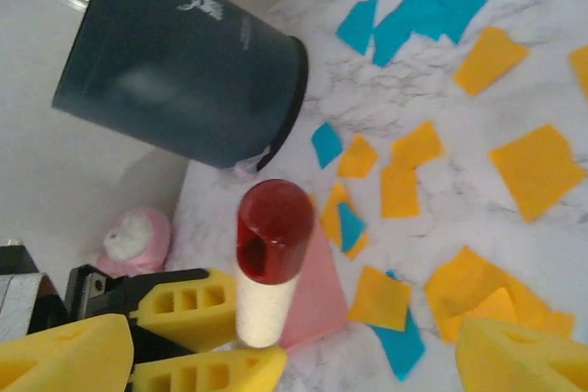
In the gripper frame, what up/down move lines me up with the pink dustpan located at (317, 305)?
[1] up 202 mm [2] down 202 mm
[2]
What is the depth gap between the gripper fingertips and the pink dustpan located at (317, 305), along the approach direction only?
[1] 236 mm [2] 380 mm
[1]
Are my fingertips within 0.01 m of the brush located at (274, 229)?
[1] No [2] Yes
[1]
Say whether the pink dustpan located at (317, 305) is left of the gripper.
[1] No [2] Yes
[1]
